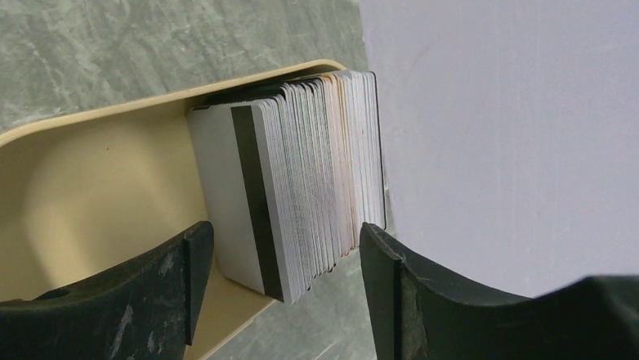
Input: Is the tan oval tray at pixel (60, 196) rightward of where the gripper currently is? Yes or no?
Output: No.
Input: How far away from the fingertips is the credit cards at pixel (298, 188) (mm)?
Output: 19 millimetres.
